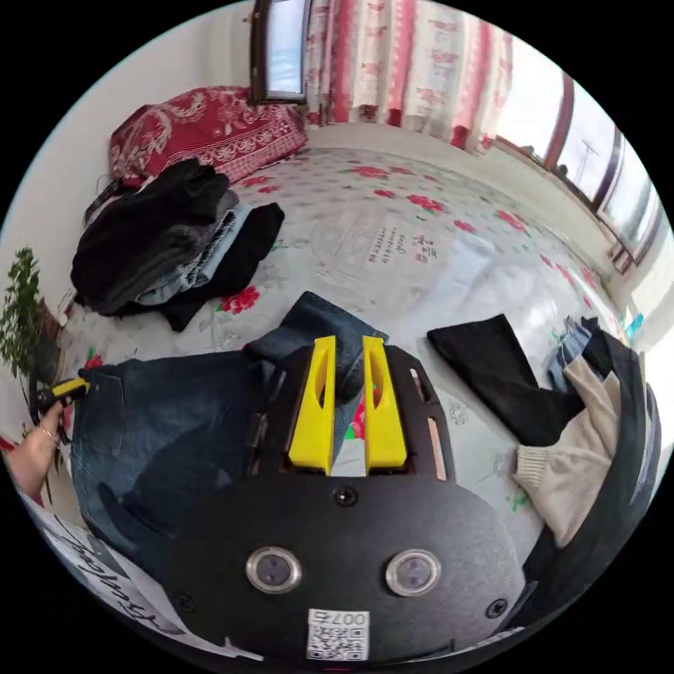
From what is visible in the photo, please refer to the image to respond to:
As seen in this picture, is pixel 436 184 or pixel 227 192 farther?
pixel 436 184

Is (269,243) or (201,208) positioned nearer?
(201,208)

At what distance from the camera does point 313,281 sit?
55.5 cm

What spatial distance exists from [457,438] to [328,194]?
115.0 centimetres

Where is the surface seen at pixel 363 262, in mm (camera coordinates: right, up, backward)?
(86, 269, -597)

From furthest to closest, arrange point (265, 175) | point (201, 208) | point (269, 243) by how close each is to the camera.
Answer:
point (265, 175)
point (269, 243)
point (201, 208)

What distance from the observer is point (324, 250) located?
0.623 metres

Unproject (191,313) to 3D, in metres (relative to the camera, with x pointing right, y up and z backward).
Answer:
(-0.422, 0.096, -0.481)

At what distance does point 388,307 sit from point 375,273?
0.134 metres

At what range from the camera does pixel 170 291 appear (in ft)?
1.407

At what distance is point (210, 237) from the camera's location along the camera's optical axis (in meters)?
0.434

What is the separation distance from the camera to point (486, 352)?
0.432 metres

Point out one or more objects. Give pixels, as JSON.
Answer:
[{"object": "jeans", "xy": [154, 421]}, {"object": "loose clothes", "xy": [583, 435]}]

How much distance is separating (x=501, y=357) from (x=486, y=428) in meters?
0.197

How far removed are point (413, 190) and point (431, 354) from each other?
1130 millimetres

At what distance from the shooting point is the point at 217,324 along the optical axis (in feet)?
1.589

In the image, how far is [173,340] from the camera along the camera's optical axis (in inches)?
18.11

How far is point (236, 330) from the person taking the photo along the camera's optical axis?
47.6cm
